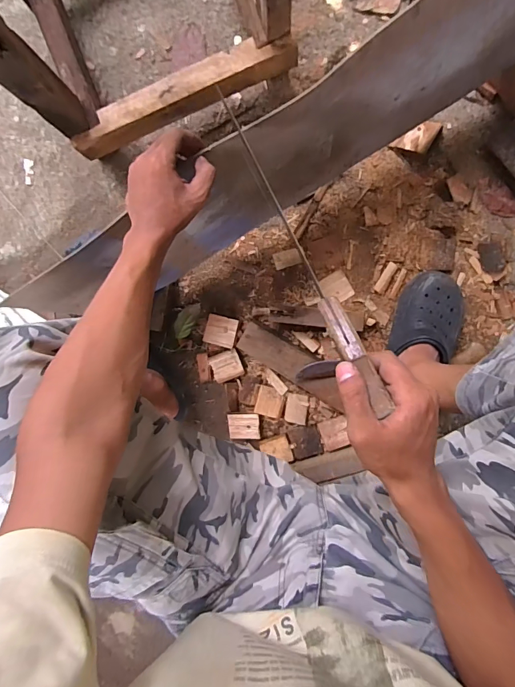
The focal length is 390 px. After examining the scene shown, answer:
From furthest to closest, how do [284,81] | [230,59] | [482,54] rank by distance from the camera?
[284,81], [230,59], [482,54]

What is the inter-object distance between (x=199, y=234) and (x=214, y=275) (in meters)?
0.18

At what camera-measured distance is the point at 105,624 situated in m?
0.91

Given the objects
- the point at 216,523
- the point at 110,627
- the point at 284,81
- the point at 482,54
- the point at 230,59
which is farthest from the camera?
the point at 110,627

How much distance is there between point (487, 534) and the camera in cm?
36.1

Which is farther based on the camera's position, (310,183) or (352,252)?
(352,252)

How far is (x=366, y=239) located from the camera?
0.77 m

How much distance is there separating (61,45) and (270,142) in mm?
471

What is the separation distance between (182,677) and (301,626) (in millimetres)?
113

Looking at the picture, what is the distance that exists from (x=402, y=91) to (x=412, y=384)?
0.47 metres

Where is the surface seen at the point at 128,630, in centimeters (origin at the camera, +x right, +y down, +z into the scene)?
(-30.2, 67.4, 92.0)

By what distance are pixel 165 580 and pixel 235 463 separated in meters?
0.16

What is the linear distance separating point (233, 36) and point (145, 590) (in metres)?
0.91

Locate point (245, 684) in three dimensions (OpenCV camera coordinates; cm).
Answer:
(-0.8, 23.4, 27.0)

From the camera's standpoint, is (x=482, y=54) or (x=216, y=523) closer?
(x=216, y=523)

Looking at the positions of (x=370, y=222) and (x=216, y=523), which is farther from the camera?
(x=370, y=222)

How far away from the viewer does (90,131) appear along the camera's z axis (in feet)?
2.22

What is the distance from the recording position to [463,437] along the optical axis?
1.451 ft

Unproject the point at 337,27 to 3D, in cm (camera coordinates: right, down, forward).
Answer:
(14.9, -58.5, 72.7)

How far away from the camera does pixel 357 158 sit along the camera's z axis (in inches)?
26.59

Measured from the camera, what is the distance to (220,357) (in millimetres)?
829

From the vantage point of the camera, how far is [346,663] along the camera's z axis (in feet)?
1.00

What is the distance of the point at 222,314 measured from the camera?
807mm
